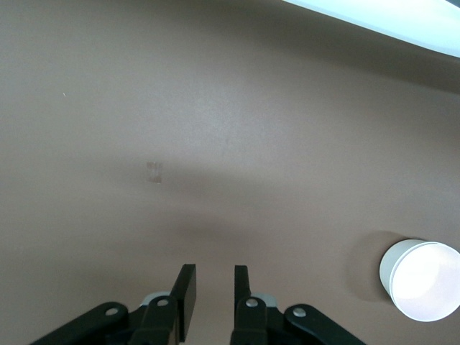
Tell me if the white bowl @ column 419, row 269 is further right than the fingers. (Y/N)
Y.
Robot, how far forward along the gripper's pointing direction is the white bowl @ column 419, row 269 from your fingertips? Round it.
About 27 cm, forward only.
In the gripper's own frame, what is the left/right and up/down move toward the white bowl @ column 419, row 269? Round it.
The gripper should go 31 cm to the right and 11 cm down.
